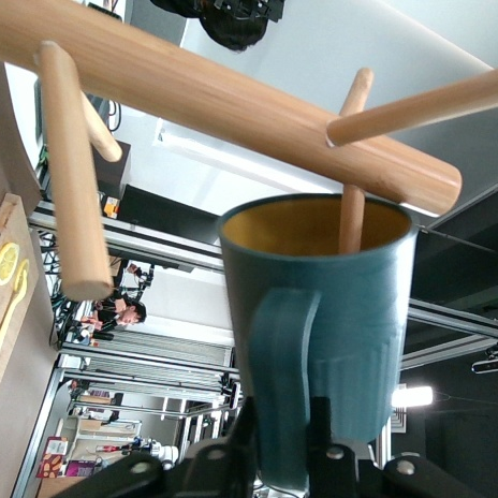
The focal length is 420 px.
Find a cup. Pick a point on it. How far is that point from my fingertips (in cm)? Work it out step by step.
Where the fingertips would meet: pixel (286, 419), depth ≈ 16.4 cm
Cup: pixel (320, 313), depth ≈ 13.2 cm
Ahead = object depth − fingertip depth = 13.2 − 16.4 = -3.2 cm
Right of the fingertips ≈ 1.3 cm
Down from the fingertips ≈ -4.6 cm
Straight-line distance = √(ahead² + right² + down²) = √((-3.2)² + 1.3² + (-4.6)²) = 5.8 cm
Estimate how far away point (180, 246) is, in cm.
78.4
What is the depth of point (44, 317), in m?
1.13
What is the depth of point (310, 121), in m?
0.15
